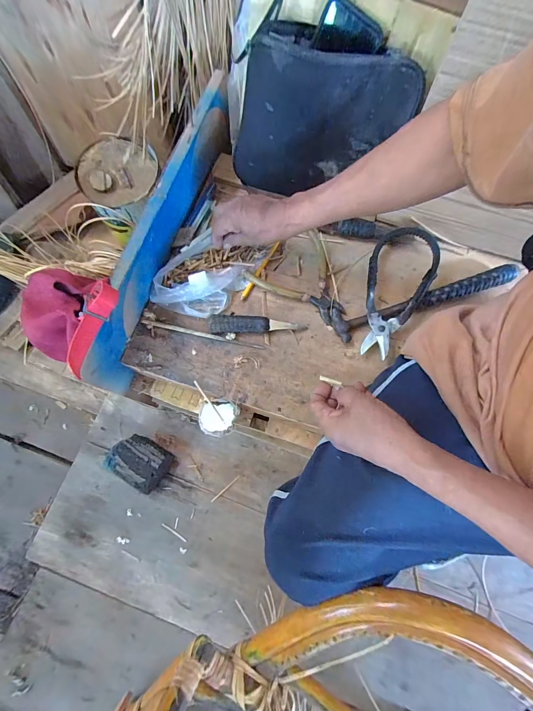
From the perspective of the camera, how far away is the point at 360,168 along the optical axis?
34.9 centimetres

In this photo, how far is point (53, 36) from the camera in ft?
1.94

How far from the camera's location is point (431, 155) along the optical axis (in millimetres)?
300

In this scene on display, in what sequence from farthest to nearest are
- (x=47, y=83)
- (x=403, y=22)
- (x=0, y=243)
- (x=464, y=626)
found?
(x=0, y=243) → (x=47, y=83) → (x=403, y=22) → (x=464, y=626)

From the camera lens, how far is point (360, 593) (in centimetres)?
33.3

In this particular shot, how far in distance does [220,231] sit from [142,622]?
28.98 inches

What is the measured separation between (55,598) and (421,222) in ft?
3.23

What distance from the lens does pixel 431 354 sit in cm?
35.5

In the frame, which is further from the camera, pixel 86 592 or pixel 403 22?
pixel 86 592

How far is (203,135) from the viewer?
0.50m

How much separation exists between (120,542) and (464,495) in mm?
673

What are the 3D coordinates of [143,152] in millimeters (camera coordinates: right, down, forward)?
(-254, -418, 648)

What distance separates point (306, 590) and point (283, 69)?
0.59m

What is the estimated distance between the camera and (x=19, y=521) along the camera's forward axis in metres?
0.69

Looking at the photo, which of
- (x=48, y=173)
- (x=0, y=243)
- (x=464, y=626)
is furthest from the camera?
(x=48, y=173)

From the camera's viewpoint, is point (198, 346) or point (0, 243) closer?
point (198, 346)

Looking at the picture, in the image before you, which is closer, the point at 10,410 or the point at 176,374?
the point at 176,374

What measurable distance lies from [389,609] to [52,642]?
26.49 inches

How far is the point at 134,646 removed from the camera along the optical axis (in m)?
0.60

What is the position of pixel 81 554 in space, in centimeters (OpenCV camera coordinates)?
(-38.5, 41.2, 65.5)

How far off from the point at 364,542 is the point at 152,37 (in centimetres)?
80.5

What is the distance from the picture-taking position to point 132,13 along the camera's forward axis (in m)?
0.51

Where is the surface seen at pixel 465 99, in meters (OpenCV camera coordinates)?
(0.170, -0.219, 0.269)
